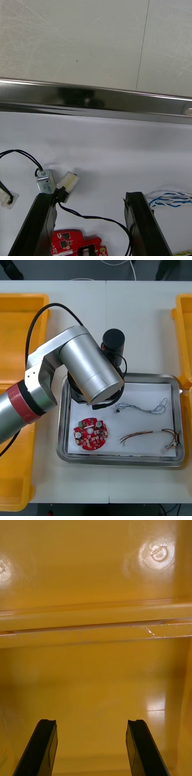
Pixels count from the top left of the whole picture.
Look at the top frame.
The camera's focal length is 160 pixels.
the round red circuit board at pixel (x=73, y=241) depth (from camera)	6 inches
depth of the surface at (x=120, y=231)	6 inches
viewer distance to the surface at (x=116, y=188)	5 inches
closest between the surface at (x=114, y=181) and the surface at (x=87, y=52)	The surface at (x=87, y=52)
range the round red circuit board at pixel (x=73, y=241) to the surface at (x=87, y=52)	6 inches
